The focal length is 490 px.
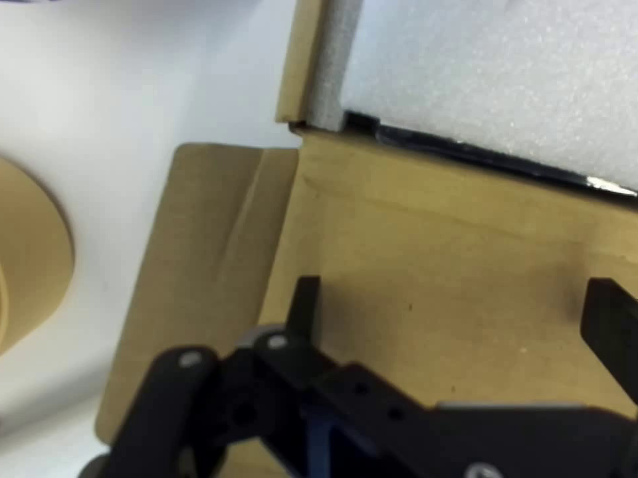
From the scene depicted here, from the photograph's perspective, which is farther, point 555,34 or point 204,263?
point 204,263

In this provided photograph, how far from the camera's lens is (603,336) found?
0.458ft

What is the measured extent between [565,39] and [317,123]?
0.08m

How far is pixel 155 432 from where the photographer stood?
89mm

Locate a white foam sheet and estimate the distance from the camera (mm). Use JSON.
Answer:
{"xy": [561, 79], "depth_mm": 142}

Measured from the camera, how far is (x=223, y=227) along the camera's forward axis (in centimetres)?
16.4

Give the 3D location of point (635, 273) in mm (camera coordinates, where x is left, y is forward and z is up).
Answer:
(-105, 154, -12)

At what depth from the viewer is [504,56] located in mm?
141

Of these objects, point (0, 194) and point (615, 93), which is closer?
point (615, 93)

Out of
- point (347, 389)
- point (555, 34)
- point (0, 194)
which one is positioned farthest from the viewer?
point (0, 194)

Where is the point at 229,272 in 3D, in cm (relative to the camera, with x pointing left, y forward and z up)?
(2.9, 16.5, -1.1)

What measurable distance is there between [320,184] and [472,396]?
3.47 inches

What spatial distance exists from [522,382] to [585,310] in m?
0.03

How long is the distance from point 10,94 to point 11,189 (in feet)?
0.14

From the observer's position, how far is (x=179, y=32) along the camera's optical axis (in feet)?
0.69

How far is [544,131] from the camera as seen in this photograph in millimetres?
148

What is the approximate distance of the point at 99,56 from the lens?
217 millimetres

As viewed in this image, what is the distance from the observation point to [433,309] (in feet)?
0.53
